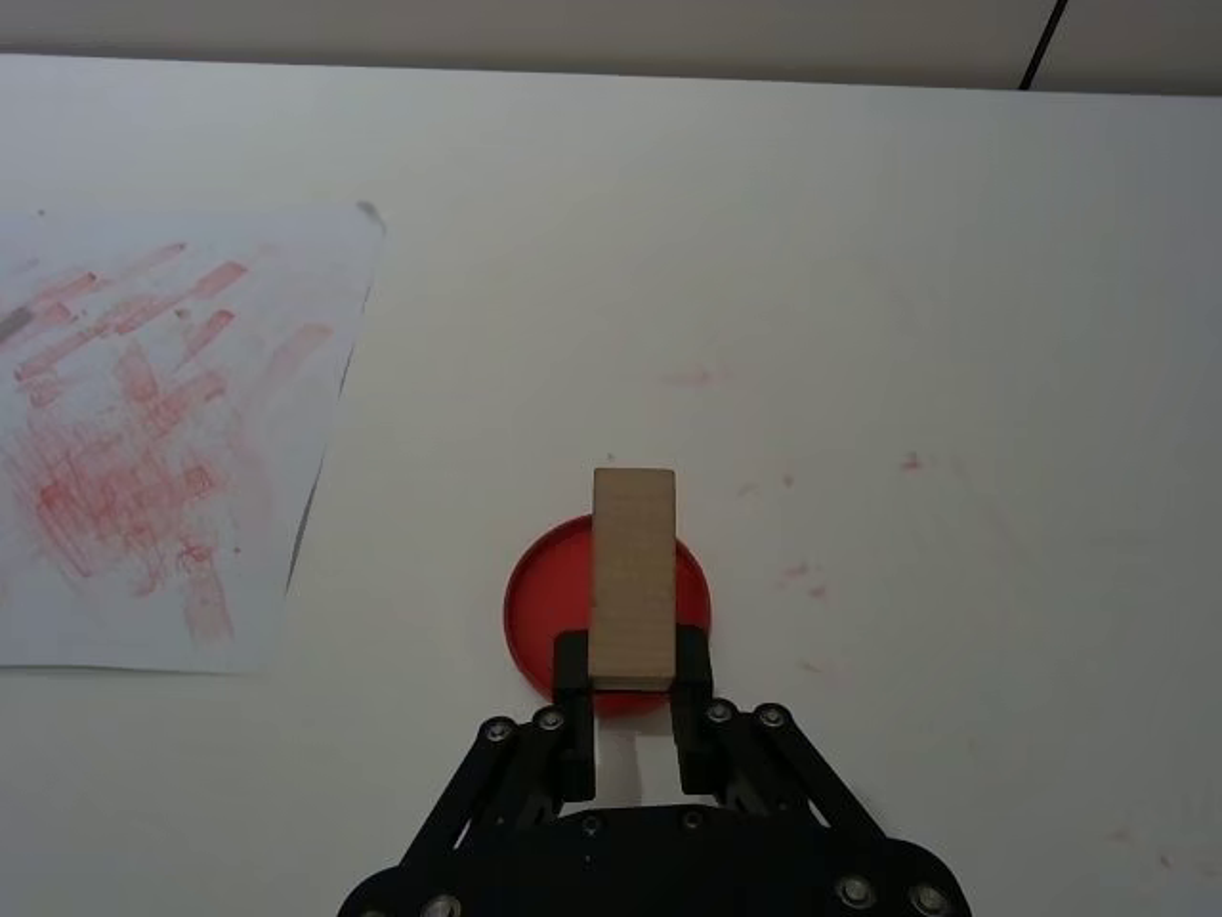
Input: Estimate the stamp at x=631, y=575's real width, not how big it looks in the image. [inches] Just the number.
Output: 0.7
Input: how far away is the red disc at x=531, y=616 from the camera in this shot
[inches] Just the number.
Output: 9.1
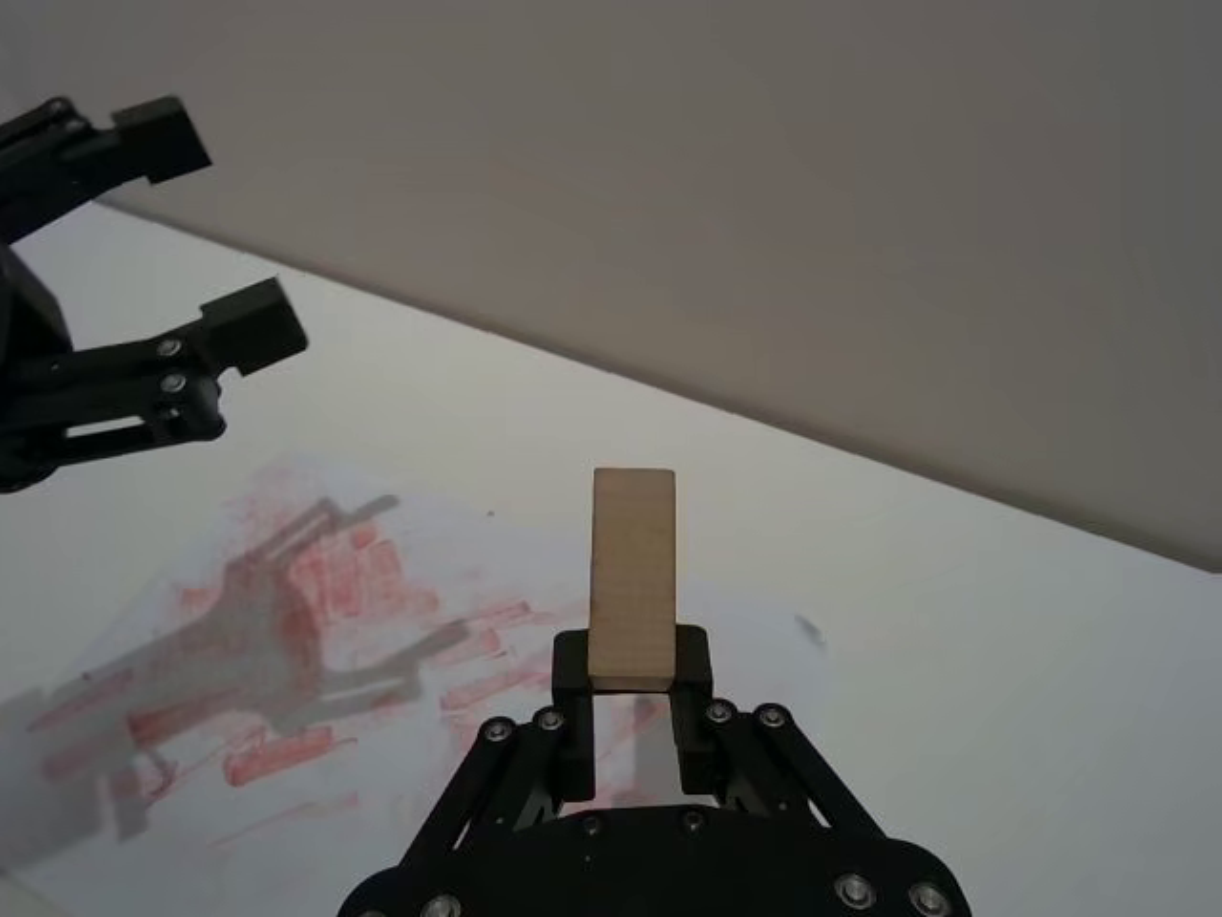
Input: how far away is the stamp at x=634, y=572 from the camera in this shot
[inches] Just the number.
Output: 6.4
